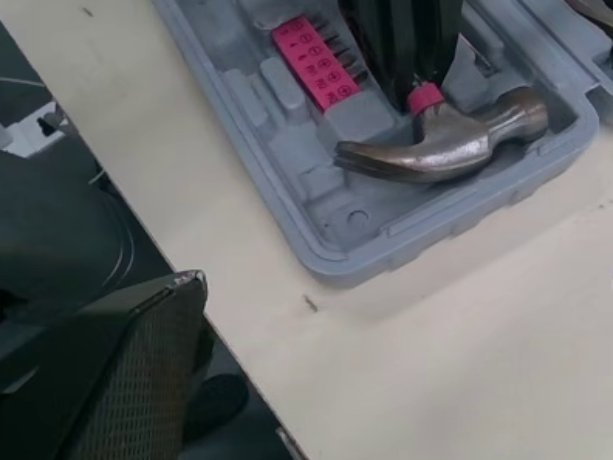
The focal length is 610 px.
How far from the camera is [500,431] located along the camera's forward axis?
193 millimetres

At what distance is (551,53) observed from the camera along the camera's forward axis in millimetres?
232

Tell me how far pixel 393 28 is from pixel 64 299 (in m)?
0.313

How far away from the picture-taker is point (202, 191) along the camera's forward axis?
245 mm

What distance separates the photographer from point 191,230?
237mm

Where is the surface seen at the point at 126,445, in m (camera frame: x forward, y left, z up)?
(0.070, 0.020, -0.024)

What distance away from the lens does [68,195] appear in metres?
0.401

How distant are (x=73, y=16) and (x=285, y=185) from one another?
0.497ft

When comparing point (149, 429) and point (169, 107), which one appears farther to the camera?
point (169, 107)

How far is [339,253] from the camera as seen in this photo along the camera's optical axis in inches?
8.15

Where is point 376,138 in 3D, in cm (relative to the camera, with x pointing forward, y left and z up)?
(22.7, -2.6, 3.4)

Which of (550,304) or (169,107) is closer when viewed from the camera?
(550,304)

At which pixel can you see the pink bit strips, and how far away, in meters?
(319,56), 0.245 meters

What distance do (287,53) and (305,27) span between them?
0.015 meters

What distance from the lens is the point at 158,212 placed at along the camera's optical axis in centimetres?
24.3

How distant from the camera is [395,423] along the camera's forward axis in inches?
7.80

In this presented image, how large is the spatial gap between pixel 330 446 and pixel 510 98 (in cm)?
13.8

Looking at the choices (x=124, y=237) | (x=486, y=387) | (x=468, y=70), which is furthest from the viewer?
(x=124, y=237)
